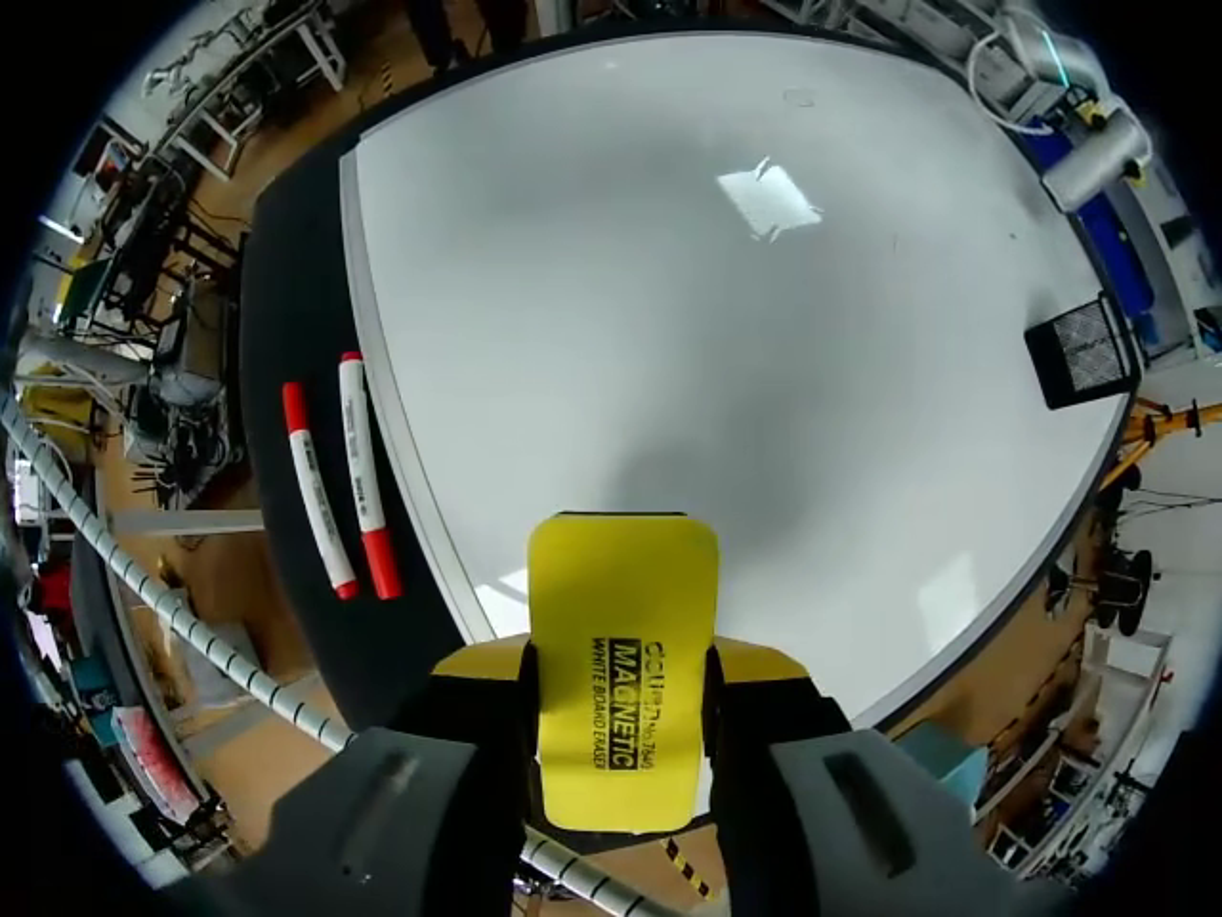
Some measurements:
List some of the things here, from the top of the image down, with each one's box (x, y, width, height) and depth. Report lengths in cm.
red and white marker: [338, 352, 63, 248], 18.6 cm
red and white marker: [283, 382, 76, 218], 18.2 cm

